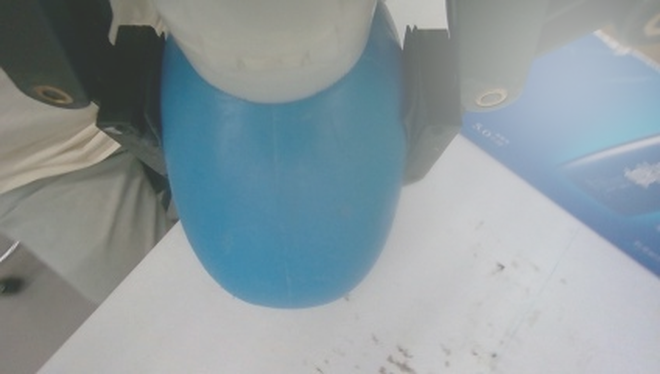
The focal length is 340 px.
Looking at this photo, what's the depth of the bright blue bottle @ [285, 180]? 7.4 centimetres.
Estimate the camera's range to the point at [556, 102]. 23.5 centimetres.
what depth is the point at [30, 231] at 42.3 centimetres.
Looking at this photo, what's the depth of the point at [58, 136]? 41.6 centimetres.
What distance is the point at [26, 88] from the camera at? 6.7 centimetres.
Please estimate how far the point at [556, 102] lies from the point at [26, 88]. 28.0 centimetres.
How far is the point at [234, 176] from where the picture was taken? 7.5 centimetres.
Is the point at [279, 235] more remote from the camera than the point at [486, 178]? No.
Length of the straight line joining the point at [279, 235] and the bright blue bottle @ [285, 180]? 1.4 centimetres.
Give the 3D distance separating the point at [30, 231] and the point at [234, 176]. 50.3 centimetres.
